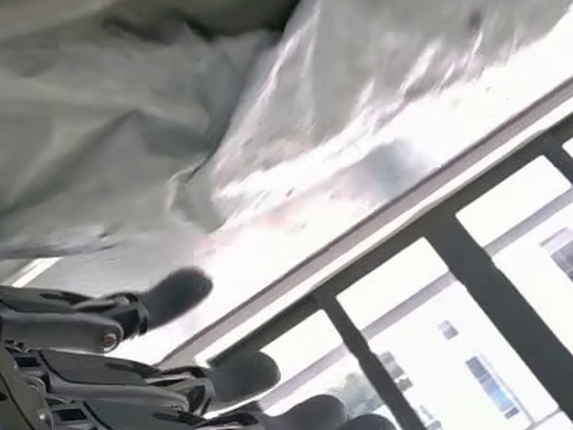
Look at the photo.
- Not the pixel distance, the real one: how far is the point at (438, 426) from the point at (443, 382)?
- 0.21 m
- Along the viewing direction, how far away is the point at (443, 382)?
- 2.96 m
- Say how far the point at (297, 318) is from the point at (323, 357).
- 0.24 m
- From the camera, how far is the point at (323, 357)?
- 3.09 m
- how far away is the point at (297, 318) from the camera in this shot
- 3.17 m
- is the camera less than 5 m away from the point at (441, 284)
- yes
